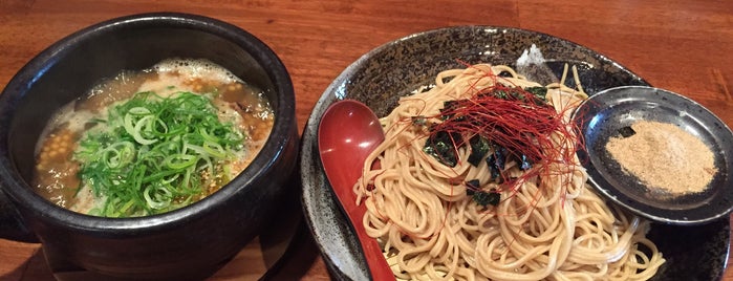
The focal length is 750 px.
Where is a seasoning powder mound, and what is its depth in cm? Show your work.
Location: (664, 157)
Endpoints: (609, 139), (713, 174)
Span in pixels = √((713 − 609)² + (174 − 139)²) = 110 px
Real span ≈ 5.9 cm
Distance = focal length × real span ÷ span in pixels = 750 × 5.9 ÷ 110 = 40.2 cm
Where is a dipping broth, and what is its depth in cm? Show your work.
Location: (152, 141)
Endpoints: (33, 178), (267, 103)
Span in pixels = √((267 − 33)² + (178 − 103)²) = 246 px
Real span ≈ 11.6 cm
Distance = focal length × real span ÷ span in pixels = 750 × 11.6 ÷ 246 = 35.4 cm
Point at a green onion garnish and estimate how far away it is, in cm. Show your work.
Location: (156, 153)
Endpoints: (81, 178), (240, 132)
Span in pixels = √((240 − 81)² + (178 − 132)²) = 166 px
Real span ≈ 7.6 cm
Distance = focal length × real span ÷ span in pixels = 750 × 7.6 ÷ 166 = 34.3 cm
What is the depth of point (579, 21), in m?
0.532
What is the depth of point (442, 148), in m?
0.410
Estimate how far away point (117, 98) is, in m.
0.380
